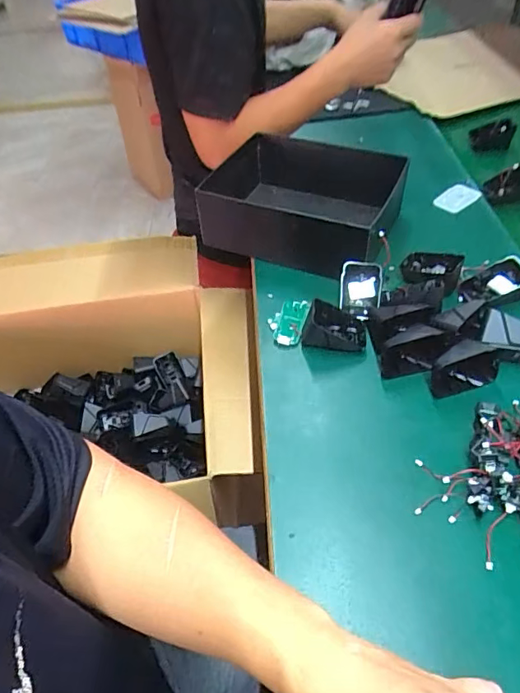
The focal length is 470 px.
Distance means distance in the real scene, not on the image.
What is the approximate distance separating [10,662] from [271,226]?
18.60 inches

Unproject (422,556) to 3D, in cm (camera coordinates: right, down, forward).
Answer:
(13.0, 16.9, 38.0)

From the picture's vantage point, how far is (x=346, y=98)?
79.4cm

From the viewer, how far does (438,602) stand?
1.158 ft

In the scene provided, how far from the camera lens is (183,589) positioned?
12.68 inches

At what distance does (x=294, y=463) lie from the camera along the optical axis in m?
0.44

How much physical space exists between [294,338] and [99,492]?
26.7cm

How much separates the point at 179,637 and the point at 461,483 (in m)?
0.25

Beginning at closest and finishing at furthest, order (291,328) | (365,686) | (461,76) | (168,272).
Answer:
(365,686)
(291,328)
(168,272)
(461,76)

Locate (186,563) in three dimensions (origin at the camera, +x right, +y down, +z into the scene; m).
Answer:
(-0.051, 0.151, 0.331)

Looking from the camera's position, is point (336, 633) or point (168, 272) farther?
point (168, 272)

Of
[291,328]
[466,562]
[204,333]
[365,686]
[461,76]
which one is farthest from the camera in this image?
[461,76]

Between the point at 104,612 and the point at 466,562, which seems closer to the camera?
the point at 104,612

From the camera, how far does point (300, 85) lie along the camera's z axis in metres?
0.65

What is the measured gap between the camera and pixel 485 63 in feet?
3.14

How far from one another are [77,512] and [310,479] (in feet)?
0.65

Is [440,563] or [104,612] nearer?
[104,612]

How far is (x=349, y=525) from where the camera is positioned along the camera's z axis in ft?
1.31

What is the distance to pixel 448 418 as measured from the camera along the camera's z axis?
1.493 feet

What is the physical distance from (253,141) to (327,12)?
1.404 ft

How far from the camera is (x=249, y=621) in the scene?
0.30m

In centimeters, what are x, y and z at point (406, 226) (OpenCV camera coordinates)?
(21.5, -17.5, 69.4)

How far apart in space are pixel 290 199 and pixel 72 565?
57.3 cm
